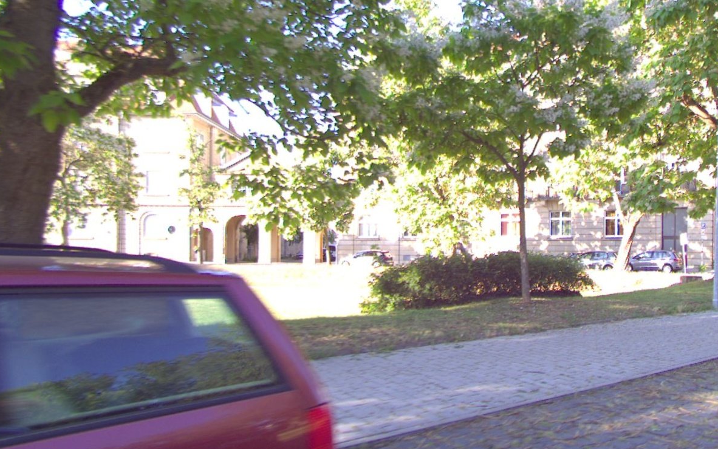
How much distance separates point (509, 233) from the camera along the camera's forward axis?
51224 millimetres

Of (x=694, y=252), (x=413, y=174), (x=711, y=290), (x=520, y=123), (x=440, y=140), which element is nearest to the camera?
(x=520, y=123)

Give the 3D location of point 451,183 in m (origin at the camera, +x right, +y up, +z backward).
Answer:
(4.96, 2.13, -31.88)

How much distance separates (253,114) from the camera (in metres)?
9.66

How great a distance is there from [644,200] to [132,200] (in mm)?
42886

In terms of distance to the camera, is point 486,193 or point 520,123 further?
point 486,193

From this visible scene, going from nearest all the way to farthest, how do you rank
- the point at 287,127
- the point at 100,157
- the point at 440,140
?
the point at 287,127 → the point at 440,140 → the point at 100,157

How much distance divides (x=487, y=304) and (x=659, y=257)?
3345 centimetres

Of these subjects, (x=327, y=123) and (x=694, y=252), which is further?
(x=694, y=252)

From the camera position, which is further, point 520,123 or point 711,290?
point 711,290

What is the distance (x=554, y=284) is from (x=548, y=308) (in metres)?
3.42

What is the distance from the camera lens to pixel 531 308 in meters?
11.0

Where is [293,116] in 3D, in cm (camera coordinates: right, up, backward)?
(-103, 169, -1010)

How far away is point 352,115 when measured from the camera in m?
8.18

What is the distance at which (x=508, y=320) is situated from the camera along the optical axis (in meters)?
9.92

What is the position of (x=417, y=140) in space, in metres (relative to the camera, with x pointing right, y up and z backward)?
(1.21, 1.63, -12.21)

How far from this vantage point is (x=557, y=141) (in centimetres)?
961

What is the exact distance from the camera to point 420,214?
108ft

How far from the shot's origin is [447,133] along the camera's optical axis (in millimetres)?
11735

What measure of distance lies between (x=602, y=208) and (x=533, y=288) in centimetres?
3603

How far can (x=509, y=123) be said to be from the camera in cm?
1085

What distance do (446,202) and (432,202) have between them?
83cm

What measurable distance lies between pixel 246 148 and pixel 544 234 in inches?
1679
